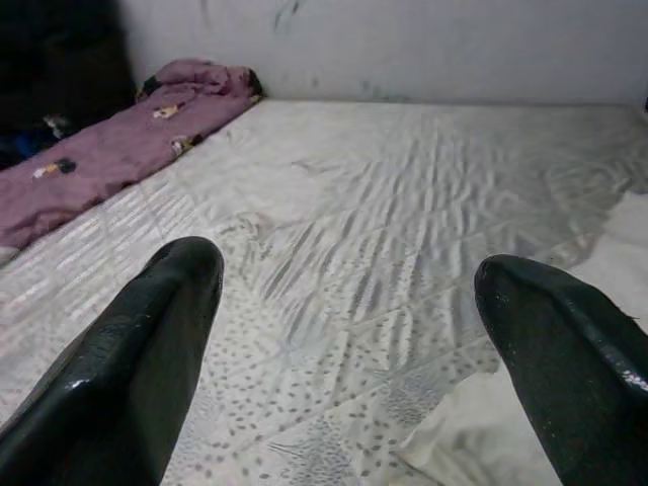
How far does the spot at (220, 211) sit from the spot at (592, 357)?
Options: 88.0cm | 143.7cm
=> 88.0cm
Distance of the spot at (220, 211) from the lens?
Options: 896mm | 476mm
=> 896mm
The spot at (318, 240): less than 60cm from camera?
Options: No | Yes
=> No
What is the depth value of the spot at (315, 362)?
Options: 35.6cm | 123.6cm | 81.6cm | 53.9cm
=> 53.9cm
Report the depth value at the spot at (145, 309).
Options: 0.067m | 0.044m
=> 0.067m
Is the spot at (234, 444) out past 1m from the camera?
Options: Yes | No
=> No
